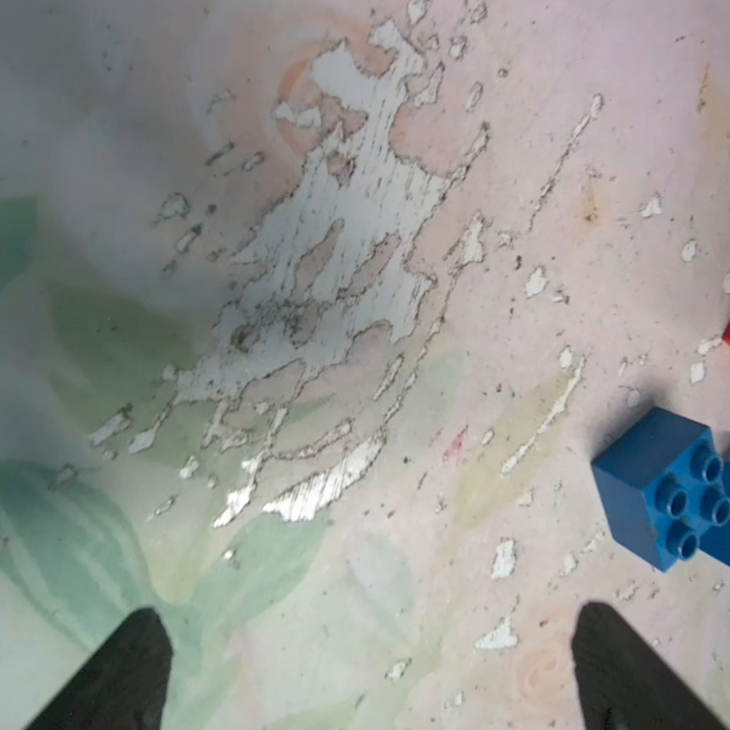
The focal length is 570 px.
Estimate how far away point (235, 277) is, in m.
0.12
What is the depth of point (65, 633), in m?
0.12
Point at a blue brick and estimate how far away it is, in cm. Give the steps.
Pixel: (656, 473)
Opposite edges: (611, 535), (714, 445)
Span in the image = √((714 − 611)² + (535 − 445)²) = 137 px
Actual span ≈ 4.1 cm
Distance from the camera = focal length × actual span / span in the image = 570 × 4.1 / 137 = 17.1 cm
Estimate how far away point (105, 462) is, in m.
0.12
